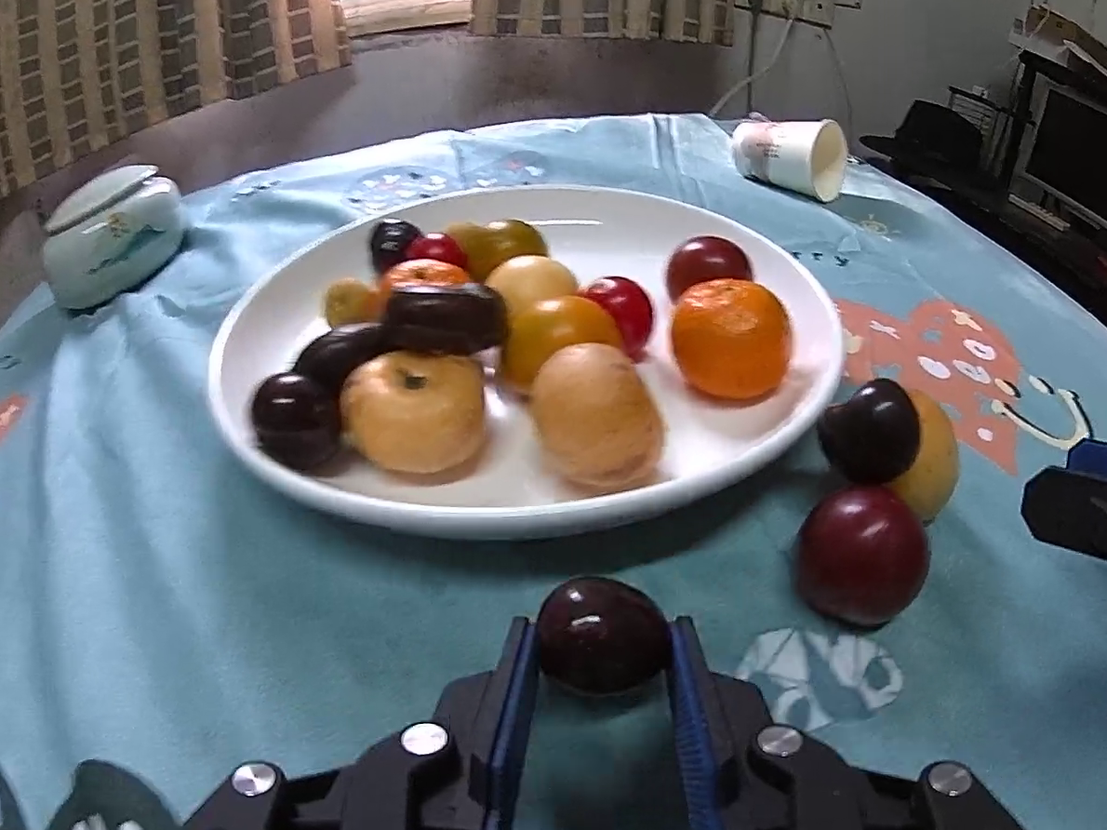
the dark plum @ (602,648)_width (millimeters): 28
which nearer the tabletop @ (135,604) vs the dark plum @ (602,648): dark plum
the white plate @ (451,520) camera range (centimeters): 12.9
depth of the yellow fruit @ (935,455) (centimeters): 14.8
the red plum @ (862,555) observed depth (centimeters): 13.2
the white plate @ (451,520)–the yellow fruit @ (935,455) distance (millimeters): 135
